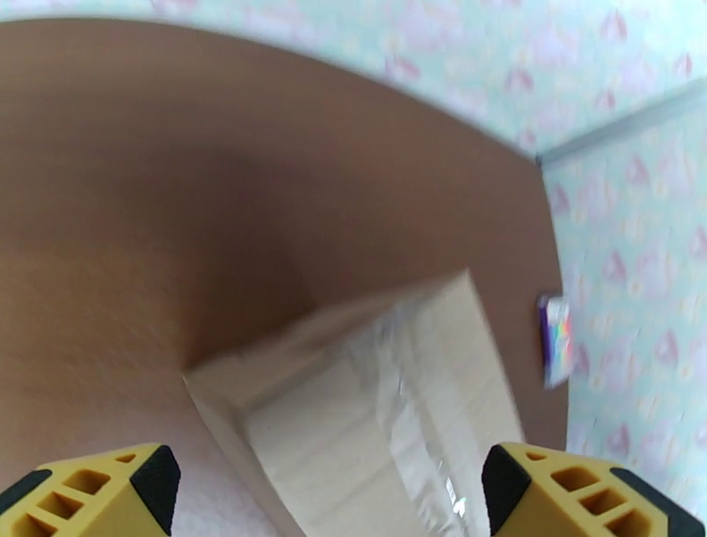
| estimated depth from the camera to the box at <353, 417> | 5.4 in |
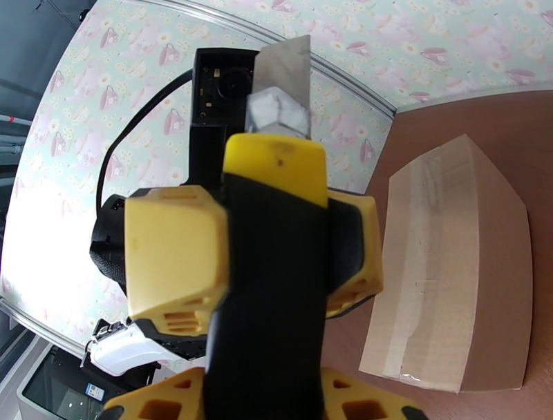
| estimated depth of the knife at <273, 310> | 2.9 in |
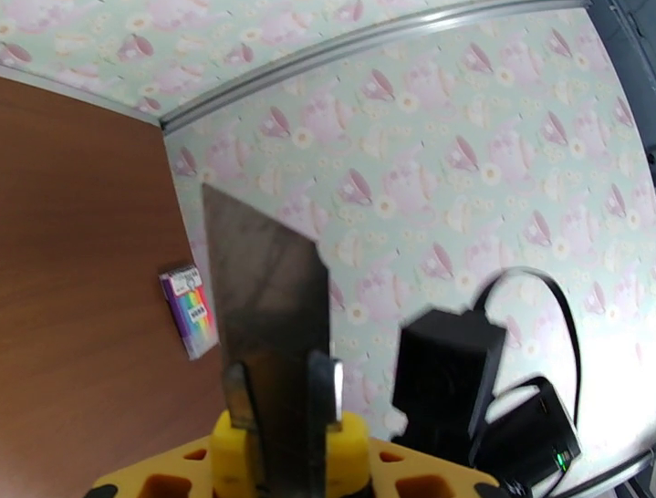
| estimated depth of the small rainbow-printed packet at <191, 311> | 22.1 in |
